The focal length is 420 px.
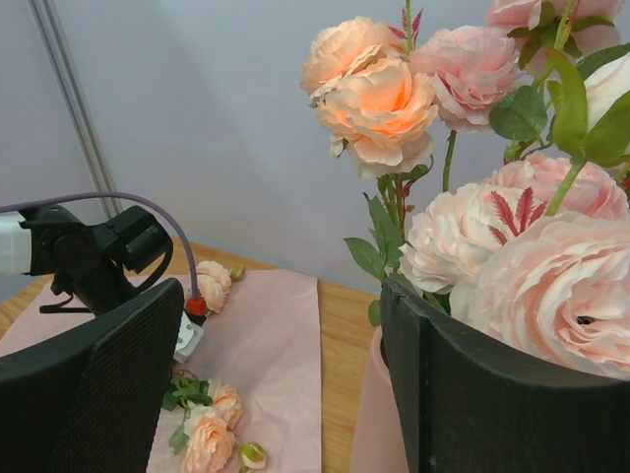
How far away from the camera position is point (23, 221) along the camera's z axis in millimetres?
408

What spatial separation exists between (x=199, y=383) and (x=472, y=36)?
50.6 cm

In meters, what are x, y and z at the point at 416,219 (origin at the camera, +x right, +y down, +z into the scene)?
(0.050, -0.008, 0.209)

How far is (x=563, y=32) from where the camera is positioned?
0.820 feet

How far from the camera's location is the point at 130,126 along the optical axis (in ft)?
2.721

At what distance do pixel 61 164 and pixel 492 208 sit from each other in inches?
36.43

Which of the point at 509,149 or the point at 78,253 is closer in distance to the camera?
the point at 509,149

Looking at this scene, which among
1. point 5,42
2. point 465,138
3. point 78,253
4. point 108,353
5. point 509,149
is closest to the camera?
point 108,353

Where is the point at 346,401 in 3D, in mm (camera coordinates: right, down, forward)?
(42, 222, 571)

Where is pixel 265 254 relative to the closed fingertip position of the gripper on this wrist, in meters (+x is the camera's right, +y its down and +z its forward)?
(-0.087, 0.017, 0.683)

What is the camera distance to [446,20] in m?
0.491

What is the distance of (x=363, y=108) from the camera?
244 millimetres

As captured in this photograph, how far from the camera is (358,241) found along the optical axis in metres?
0.310

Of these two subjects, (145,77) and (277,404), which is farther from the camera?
(145,77)

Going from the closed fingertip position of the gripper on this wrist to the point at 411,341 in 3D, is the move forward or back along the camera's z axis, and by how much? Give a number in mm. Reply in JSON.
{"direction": "back", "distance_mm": 41}

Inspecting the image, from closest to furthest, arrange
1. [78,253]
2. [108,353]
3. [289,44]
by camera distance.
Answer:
[108,353] → [78,253] → [289,44]

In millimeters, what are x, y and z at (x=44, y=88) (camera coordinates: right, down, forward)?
(-529, -290, 799)

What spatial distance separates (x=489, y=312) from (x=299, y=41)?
0.543 m

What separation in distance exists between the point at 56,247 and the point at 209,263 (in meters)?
0.342

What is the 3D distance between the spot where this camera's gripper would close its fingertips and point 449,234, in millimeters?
82

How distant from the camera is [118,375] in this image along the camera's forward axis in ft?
0.305

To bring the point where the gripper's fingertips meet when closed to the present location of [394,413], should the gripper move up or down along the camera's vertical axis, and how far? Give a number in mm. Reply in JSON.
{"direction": "down", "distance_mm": 98}

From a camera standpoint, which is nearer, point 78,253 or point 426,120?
point 426,120

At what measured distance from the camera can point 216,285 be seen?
71.1cm

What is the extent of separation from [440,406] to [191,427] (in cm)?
46.9

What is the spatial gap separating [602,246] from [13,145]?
0.934 meters

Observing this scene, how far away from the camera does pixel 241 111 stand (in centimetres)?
68.7
